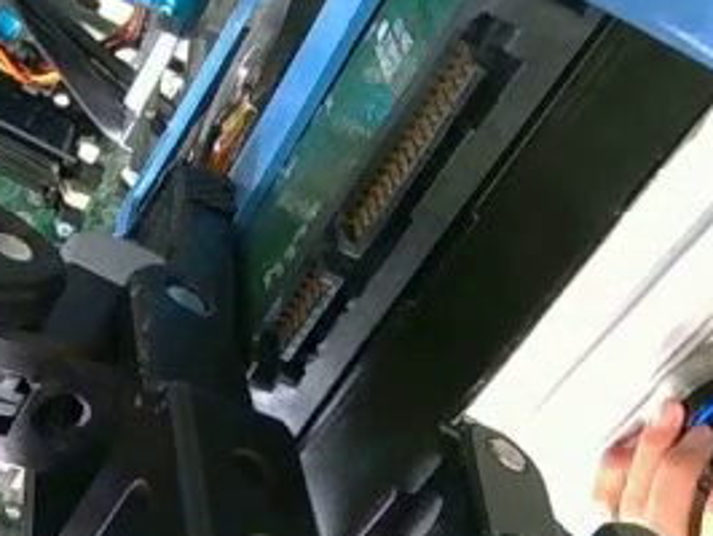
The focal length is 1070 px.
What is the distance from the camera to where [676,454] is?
19.22 inches

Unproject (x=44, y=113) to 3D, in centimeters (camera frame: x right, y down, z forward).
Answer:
(-11.4, -5.6, 38.1)

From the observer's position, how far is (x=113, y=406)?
0.353 ft

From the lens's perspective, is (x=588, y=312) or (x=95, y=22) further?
(x=588, y=312)

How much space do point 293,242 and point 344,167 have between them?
0.037 ft

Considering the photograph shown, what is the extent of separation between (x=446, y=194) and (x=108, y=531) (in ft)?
0.17

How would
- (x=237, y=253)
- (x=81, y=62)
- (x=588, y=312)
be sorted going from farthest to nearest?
(x=588, y=312)
(x=81, y=62)
(x=237, y=253)

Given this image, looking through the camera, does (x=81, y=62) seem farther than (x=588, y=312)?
No

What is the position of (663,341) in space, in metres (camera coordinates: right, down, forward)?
(0.138, 0.034, 0.505)

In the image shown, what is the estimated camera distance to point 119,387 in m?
0.11

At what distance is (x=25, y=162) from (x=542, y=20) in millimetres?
317

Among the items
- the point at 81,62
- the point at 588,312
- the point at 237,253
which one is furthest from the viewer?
the point at 588,312

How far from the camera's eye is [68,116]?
38.7 cm

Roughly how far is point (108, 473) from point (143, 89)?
0.18 meters

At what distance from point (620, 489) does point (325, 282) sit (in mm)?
427

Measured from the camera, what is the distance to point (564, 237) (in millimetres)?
115

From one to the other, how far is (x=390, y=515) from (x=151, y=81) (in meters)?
0.16

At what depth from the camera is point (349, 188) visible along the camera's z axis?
0.12 metres

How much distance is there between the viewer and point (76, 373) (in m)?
0.11

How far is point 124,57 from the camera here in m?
0.34

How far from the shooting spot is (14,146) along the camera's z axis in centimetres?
38.5

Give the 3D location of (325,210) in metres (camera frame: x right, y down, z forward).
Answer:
(-0.004, -0.007, 0.123)

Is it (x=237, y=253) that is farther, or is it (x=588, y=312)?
(x=588, y=312)
